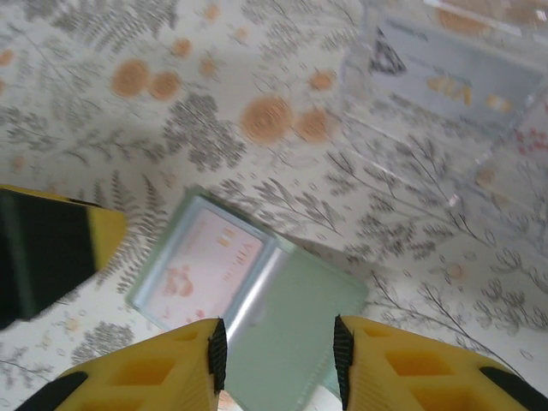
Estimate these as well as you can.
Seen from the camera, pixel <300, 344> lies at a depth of 8.5 inches.
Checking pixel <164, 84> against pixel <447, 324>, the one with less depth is pixel <447, 324>.
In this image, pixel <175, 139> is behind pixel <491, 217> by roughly 2.9 inches.
